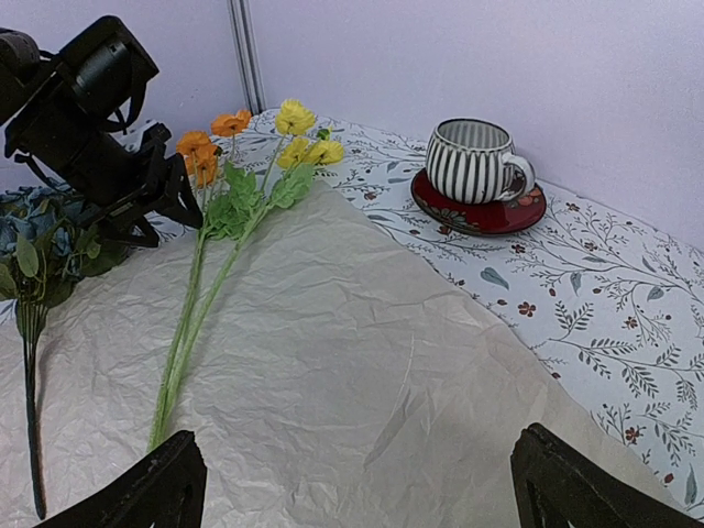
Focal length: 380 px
Input: In what sideways direction, relative to this photo, does the red saucer near (495, 219) have to be moved to line up with the gripper?
Output: Left.
Input: gripper needs to line up with the cream mug. which way should it move sideways, left or right?
Output: Right.
